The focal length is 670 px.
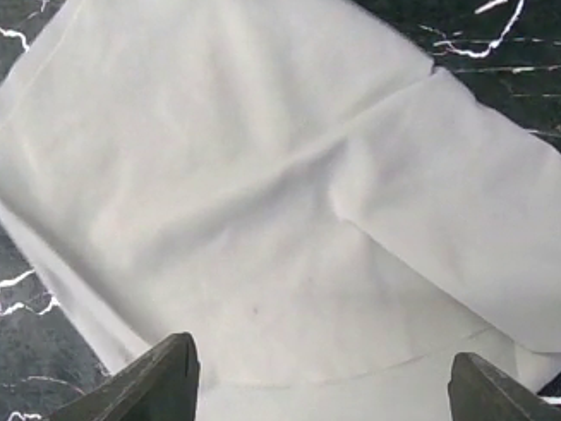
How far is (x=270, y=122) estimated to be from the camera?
245 mm

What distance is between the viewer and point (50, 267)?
265 mm

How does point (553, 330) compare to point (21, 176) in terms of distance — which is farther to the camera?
point (21, 176)

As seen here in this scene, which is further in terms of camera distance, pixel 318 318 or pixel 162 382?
pixel 318 318

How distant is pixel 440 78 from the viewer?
9.13 inches

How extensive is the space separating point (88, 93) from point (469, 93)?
0.465 ft

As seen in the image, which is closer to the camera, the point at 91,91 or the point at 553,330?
the point at 553,330

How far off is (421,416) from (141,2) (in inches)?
7.20

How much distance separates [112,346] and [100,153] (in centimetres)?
7.3

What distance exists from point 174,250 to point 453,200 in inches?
4.06

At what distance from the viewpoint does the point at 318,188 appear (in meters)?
0.240

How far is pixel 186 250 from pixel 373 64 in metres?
0.094

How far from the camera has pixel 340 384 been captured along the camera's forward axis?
23.3 cm

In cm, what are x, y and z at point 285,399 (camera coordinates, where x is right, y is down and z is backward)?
(0.2, 6.8, -23.7)

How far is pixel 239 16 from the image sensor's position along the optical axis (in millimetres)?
251

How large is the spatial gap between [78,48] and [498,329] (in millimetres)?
188

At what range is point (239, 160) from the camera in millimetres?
248

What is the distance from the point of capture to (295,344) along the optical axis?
0.238 m

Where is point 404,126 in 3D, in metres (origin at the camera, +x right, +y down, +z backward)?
(0.043, -0.029, -0.234)

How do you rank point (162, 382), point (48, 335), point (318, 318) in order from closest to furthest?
1. point (162, 382)
2. point (318, 318)
3. point (48, 335)

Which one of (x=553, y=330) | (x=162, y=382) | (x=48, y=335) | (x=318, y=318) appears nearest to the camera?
(x=162, y=382)

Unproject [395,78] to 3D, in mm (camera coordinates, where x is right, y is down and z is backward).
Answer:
(40, -45, -235)

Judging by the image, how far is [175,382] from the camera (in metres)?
0.131
